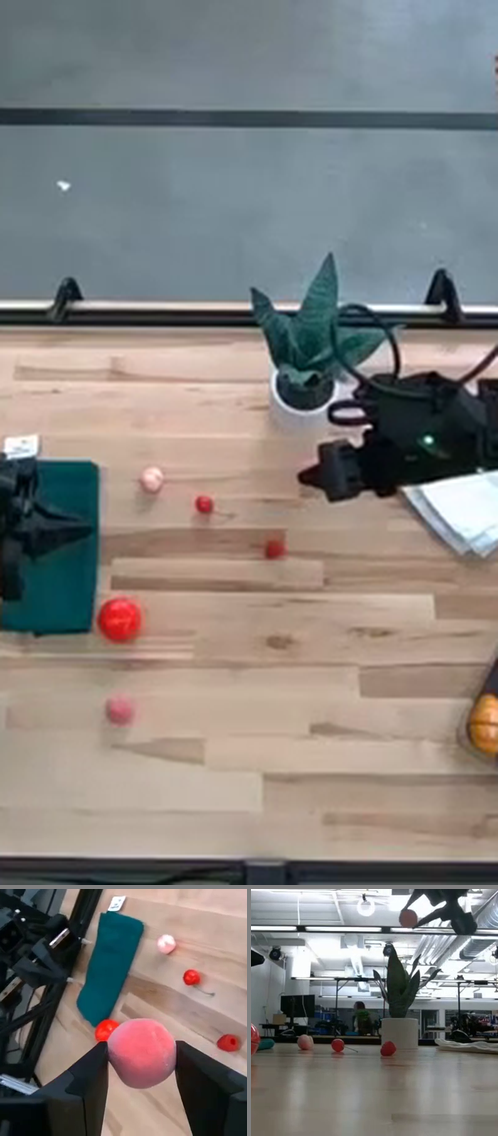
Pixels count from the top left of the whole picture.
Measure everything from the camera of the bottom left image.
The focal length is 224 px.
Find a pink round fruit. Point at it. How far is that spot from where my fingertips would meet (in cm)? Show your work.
Where the fingertips would meet: at (144, 1050), depth ≈ 10.9 cm
Pink round fruit: at (140, 1053), depth ≈ 9.3 cm
Ahead = object depth − fingertip depth = 9.3 − 10.9 = -1.6 cm
Right of the fingertips ≈ -0.3 cm
Down from the fingertips ≈ -0.1 cm
Distance = √(ahead² + right² + down²) = √((-1.6)² + (-0.3)² + (-0.1)²) = 1.6 cm
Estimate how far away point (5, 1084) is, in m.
0.593
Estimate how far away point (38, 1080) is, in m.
0.648
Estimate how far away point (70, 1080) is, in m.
0.067
